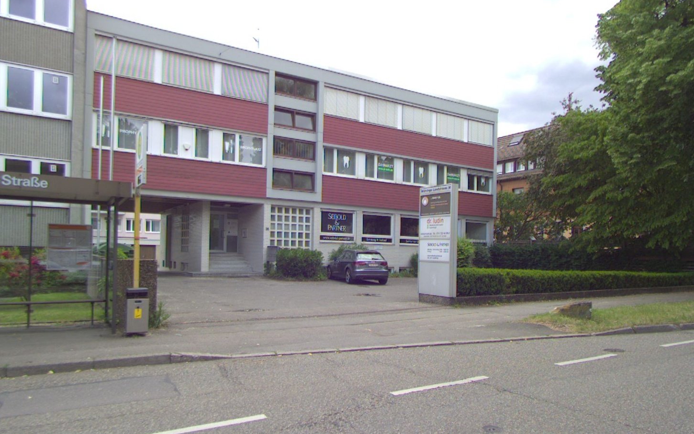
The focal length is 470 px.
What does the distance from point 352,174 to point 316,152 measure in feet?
8.07

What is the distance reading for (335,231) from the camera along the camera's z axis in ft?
83.1

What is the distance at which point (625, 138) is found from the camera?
54.9 ft

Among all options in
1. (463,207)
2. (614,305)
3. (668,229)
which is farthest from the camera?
(463,207)

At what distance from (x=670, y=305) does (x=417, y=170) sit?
1779 cm

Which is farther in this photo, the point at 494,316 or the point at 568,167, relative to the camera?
the point at 568,167

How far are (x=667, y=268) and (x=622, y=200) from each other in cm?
407

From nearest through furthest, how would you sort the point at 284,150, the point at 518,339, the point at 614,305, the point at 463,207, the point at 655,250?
1. the point at 518,339
2. the point at 614,305
3. the point at 655,250
4. the point at 284,150
5. the point at 463,207

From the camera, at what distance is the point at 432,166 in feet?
95.7

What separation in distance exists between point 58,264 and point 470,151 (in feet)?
86.7

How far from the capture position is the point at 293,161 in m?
24.0

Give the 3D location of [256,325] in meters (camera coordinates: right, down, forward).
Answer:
(-1.79, 2.05, 9.09)

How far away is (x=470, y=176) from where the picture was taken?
109 feet

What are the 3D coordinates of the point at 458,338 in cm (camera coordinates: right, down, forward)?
(205, 215, 868)

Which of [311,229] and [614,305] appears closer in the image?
[614,305]

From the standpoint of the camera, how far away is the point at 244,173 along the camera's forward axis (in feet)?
73.4

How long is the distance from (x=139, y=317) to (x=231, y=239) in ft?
66.3

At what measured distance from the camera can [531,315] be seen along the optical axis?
10.8 meters

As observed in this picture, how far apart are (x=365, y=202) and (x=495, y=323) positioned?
16.4 meters

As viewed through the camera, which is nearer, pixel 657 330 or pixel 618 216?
pixel 657 330

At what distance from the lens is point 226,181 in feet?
71.6

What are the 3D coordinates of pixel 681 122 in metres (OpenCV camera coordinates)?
(11.96, -3.23, 17.73)

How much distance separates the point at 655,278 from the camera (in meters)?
19.3
